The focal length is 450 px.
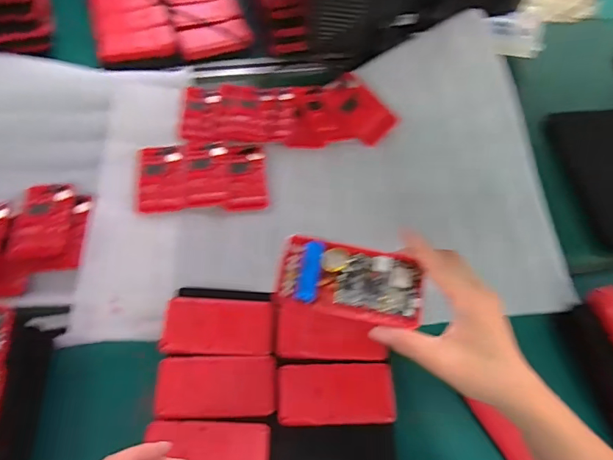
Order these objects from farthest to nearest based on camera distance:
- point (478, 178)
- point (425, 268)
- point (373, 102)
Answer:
point (373, 102)
point (478, 178)
point (425, 268)

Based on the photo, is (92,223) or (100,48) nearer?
(92,223)

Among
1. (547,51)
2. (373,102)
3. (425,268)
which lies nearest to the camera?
(425,268)

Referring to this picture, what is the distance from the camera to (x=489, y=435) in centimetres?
47.8

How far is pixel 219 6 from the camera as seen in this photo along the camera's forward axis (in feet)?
2.753

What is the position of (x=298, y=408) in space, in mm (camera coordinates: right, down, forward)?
(-9, 186, 456)

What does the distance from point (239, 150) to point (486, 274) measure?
0.381 m

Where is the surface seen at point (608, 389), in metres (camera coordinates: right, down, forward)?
(0.339, 0.181, 0.499)

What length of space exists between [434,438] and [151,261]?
0.393 m

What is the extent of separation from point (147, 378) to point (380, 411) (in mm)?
255

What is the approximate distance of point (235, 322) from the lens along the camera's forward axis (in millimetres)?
497

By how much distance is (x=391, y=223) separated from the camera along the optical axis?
1.963ft

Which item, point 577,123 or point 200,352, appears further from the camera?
point 577,123

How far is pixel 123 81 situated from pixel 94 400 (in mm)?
488

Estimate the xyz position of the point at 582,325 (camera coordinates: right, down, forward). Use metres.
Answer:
(0.326, 0.114, 0.529)

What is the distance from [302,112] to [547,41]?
0.520 m

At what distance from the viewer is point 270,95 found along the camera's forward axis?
0.730m

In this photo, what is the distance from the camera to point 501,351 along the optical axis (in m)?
0.336

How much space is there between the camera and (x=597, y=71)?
0.825 m

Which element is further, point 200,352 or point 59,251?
point 59,251

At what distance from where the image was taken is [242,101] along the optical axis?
706 mm

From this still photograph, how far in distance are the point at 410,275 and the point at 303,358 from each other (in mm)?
173

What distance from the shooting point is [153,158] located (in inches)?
25.46
